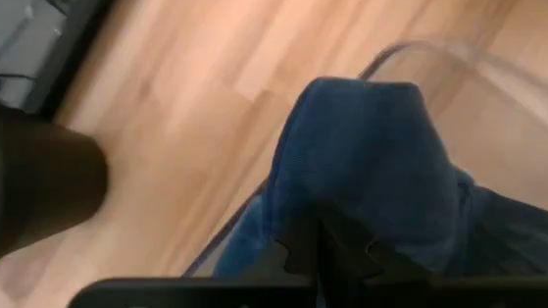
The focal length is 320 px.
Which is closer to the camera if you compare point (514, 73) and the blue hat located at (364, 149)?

blue hat located at (364, 149)

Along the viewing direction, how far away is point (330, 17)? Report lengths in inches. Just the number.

9

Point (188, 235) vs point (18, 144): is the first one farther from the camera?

yes

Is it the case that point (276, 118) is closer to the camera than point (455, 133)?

no

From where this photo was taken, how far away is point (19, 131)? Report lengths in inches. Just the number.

8

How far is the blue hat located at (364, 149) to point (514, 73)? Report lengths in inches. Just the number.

6

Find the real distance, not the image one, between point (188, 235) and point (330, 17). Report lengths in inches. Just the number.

8

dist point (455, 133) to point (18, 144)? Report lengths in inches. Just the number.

11

